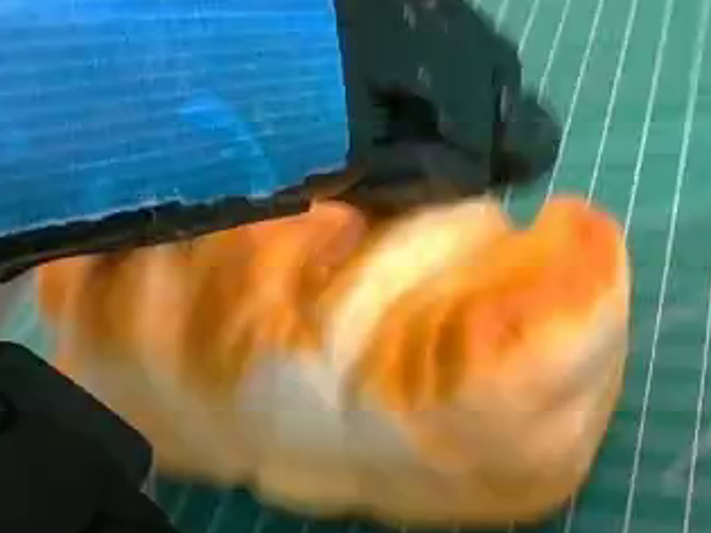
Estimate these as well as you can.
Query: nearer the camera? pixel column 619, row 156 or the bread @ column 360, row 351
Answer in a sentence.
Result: The nearer to the camera, of pixel column 619, row 156 and the bread @ column 360, row 351, is the bread @ column 360, row 351.
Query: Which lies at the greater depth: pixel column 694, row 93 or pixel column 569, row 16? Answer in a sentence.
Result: Between pixel column 694, row 93 and pixel column 569, row 16, the one lying at greater depth is pixel column 569, row 16.
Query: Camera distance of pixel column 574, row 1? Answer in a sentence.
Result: The distance from the camera to pixel column 574, row 1 comes out to 27.3 cm.
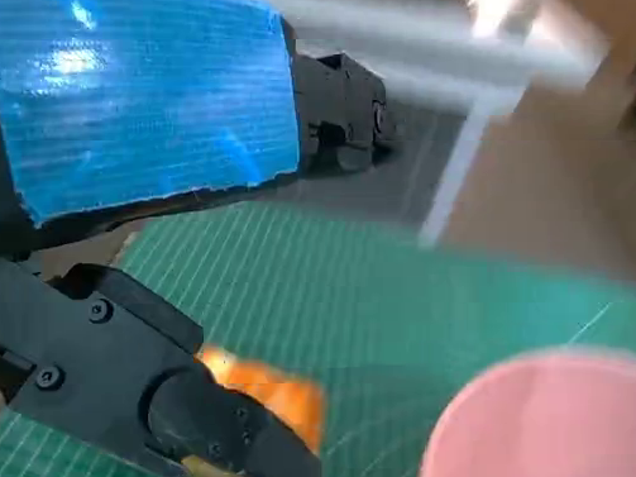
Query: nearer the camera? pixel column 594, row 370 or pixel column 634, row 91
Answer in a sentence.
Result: The nearer to the camera, of pixel column 594, row 370 and pixel column 634, row 91, is pixel column 594, row 370.
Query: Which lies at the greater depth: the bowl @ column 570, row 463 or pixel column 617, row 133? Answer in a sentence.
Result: Between the bowl @ column 570, row 463 and pixel column 617, row 133, the one lying at greater depth is pixel column 617, row 133.
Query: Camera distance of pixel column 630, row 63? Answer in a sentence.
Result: The distance from the camera to pixel column 630, row 63 comes out to 305.7 cm.
